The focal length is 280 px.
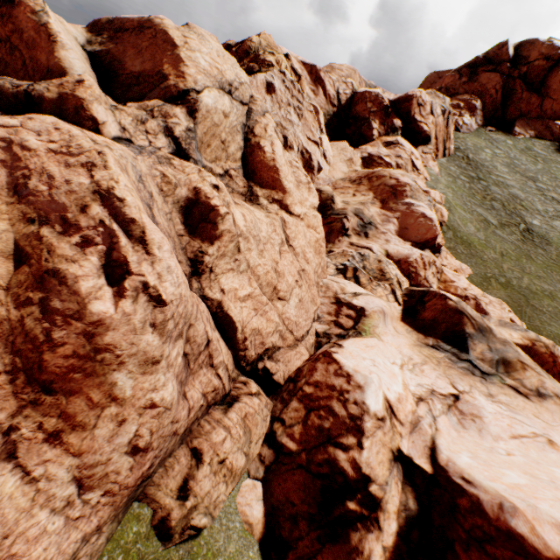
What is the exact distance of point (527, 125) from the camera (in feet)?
122

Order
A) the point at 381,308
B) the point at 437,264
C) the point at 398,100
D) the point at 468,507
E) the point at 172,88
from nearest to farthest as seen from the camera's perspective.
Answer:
the point at 468,507 → the point at 172,88 → the point at 381,308 → the point at 437,264 → the point at 398,100

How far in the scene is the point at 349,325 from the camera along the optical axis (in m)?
9.19

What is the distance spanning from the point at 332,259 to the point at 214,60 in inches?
324

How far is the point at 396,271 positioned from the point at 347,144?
607 inches

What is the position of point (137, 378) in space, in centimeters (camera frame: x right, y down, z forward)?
(-210, 145, 413)

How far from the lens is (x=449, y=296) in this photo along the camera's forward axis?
35.7 ft

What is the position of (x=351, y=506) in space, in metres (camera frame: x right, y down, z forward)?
(1.26, 4.00, 4.95)

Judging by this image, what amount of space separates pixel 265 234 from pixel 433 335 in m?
7.44

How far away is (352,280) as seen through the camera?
11.6 metres

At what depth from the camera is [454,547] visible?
461 cm

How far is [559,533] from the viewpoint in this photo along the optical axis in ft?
12.4

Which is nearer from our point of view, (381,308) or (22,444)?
(22,444)

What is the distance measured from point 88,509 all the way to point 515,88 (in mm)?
55894

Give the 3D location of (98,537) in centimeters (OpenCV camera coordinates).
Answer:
(-267, 379, 411)

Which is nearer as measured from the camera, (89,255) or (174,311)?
(89,255)

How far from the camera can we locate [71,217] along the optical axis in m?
3.96

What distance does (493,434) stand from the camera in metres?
6.66

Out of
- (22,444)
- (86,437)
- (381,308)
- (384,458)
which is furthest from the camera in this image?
(381,308)

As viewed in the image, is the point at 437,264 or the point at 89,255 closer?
the point at 89,255

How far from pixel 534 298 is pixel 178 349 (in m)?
21.6

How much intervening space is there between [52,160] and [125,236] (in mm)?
1713

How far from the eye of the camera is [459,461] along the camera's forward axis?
5.37 m
